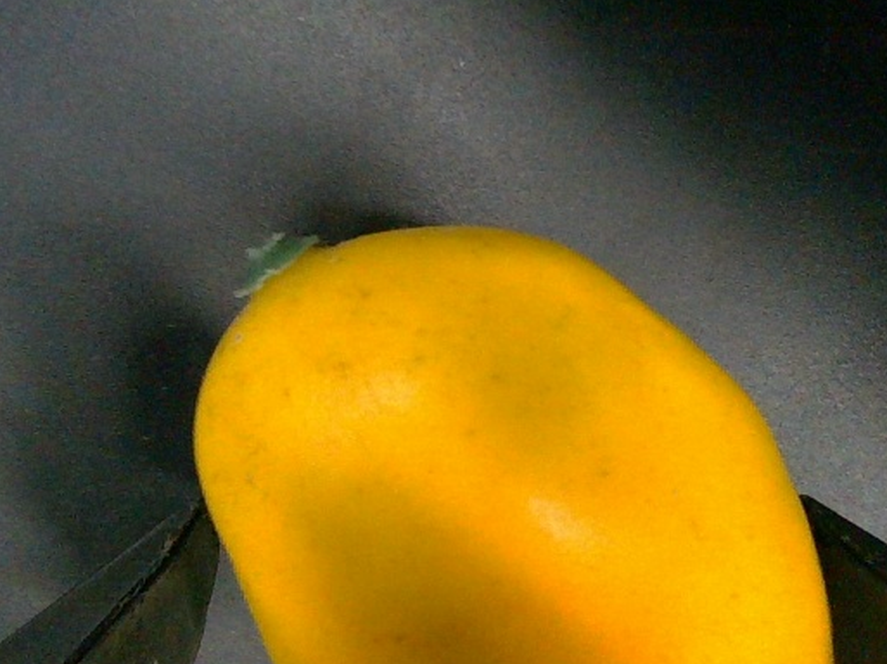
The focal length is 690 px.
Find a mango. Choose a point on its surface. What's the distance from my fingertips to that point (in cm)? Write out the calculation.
Where the fingertips would meet: pixel (484, 514), depth ≈ 10.0 cm
Mango: pixel (514, 507), depth ≈ 6.7 cm
Ahead = object depth - fingertip depth = 6.7 - 10.0 = -3.3 cm
Right of the fingertips ≈ 0.0 cm
Down from the fingertips ≈ -0.8 cm
Straight-line distance = √(ahead² + right² + down²) = √((-3.3)² + 0.0² + (-0.8)²) = 3.4 cm
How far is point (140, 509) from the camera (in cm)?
11.2
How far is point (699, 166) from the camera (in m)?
0.107
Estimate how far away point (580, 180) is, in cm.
10.6
